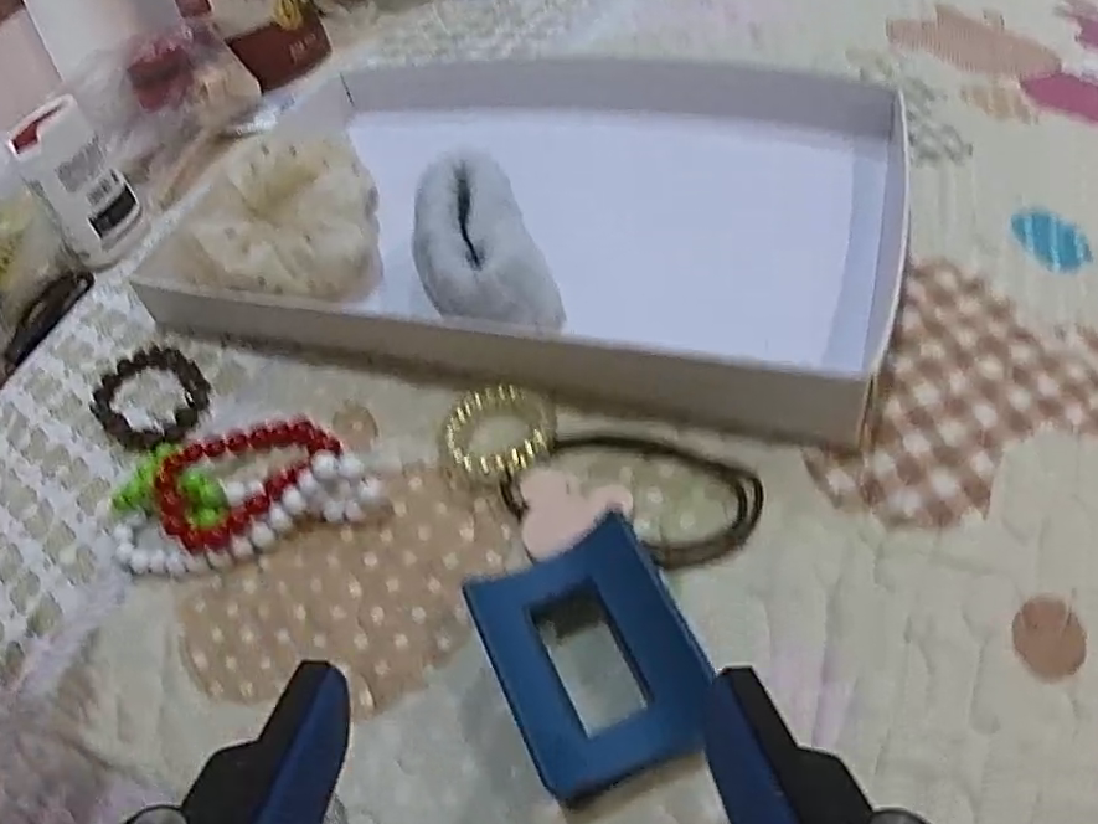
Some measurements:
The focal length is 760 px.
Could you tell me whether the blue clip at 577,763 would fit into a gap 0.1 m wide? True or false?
True
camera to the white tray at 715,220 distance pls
30.5 cm
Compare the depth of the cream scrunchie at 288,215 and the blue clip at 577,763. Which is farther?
The cream scrunchie
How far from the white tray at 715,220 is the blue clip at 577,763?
23.5 cm
